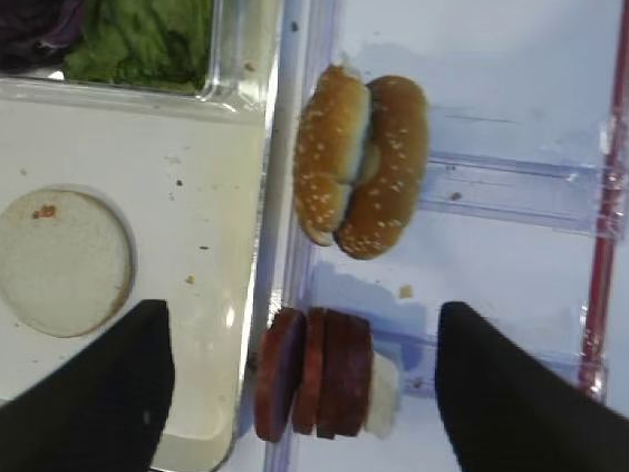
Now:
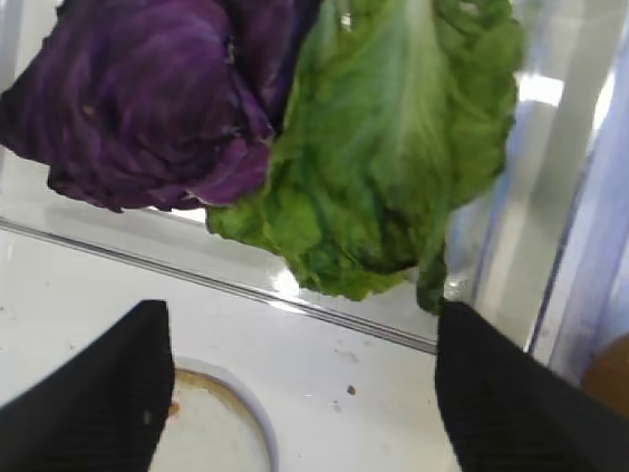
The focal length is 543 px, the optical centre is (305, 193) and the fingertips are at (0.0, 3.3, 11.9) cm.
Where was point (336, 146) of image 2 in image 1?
out of view
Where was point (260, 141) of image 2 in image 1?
out of view
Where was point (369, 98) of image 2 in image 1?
out of view
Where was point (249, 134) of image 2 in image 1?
out of view
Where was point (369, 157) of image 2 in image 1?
out of view
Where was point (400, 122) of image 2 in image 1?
out of view
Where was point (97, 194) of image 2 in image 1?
out of view
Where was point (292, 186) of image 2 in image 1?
[104, 21]
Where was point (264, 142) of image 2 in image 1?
out of view
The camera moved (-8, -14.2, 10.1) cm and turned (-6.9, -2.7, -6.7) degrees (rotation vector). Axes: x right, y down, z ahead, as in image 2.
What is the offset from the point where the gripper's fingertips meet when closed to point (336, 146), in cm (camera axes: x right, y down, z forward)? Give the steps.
In image 1: out of view, so can't triangulate
Depth ≈ 19.6 cm
Right of the camera = (x - centre x) · depth / focal length = (336 - 305) · 19.6 / 543 = 1.1 cm
Down from the camera = (y - centre y) · depth / focal length = (146 - 193) · 19.6 / 543 = -1.7 cm
Offset = (right, down, depth) - fingertips = (1.1, -1.7, 19.6) - (0.0, 3.3, 11.9) = (1.1, -5.0, 7.7) cm
If I closed now, would that point be between the fingertips? no
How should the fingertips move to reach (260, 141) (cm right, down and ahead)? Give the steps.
In image 1: out of view, so can't triangulate
Depth ≈ 20.0 cm
Right of the camera = (x - centre x) · depth / focal length = (260 - 305) · 20.0 / 543 = -1.7 cm
Down from the camera = (y - centre y) · depth / focal length = (141 - 193) · 20.0 / 543 = -1.9 cm
Offset = (right, down, depth) - fingertips = (-1.7, -1.9, 20.0) - (0.0, 3.3, 11.9) = (-1.7, -5.2, 8.1) cm
If I closed now, would that point be between the fingertips? no
